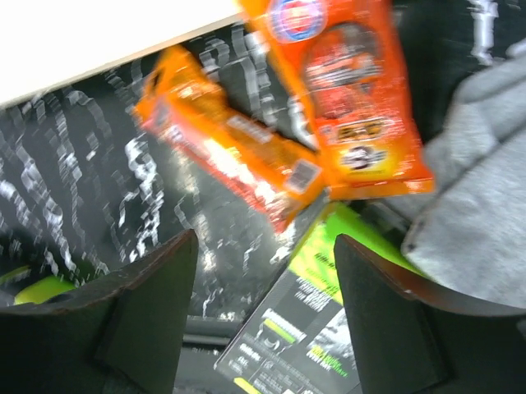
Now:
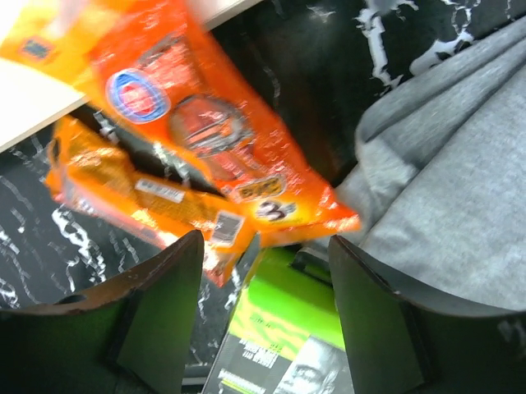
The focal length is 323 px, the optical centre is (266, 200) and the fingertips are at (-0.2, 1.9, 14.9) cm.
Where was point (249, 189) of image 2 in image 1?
[350, 129]
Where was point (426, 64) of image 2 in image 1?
out of view
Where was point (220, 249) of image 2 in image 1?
[292, 193]
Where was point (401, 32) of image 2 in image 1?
[511, 18]
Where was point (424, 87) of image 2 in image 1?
[524, 68]
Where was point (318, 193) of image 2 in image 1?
[408, 147]
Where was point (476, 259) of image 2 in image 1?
out of view
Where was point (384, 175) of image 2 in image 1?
[466, 144]
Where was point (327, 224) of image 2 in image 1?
[402, 182]
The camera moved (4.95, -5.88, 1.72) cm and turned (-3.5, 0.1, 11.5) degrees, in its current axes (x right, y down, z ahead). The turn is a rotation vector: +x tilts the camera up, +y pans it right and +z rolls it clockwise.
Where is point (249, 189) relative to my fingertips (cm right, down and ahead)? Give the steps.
In image 1: (350, 129)
Lens distortion: small
With the camera's turn undone = (350, 129) rotated by (3.5, -0.1, -11.5) degrees = (333, 93)
Shift in y = 93 - 189 = -96 px
Pixels from centre = 93 - 200 = -107 px
Depth = (focal length · move down - pixels from centre · move ahead) / shift = (323 · (-5.88) - (-107) · 1.72) / (-96) = (-1899.24 - (-184.04)) / (-96) = -1715.2 / (-96) = 17.9 cm
Right of the camera = (x - centre x) · depth / focal length = (249 - 266) · 17.9 / 323 = -0.9 cm
Down from the camera = (y - centre y) · depth / focal length = (189 - 200) · 17.9 / 323 = -0.6 cm
Offset = (right, down, depth) - fingertips = (-0.9, -0.6, 17.9) - (-0.2, 1.9, 14.9) = (-0.7, -2.5, 3.0) cm
Between the fingers? no
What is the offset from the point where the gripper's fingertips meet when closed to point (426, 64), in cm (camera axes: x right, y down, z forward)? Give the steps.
In image 1: out of view, so can't triangulate
Depth ≈ 16.7 cm
Right of the camera = (x - centre x) · depth / focal length = (426 - 266) · 16.7 / 323 = 8.3 cm
Down from the camera = (y - centre y) · depth / focal length = (64 - 200) · 16.7 / 323 = -7.0 cm
Offset = (right, down, depth) - fingertips = (8.3, -7.0, 16.7) - (-0.2, 1.9, 14.9) = (8.5, -8.9, 1.8) cm
Between the fingers? no
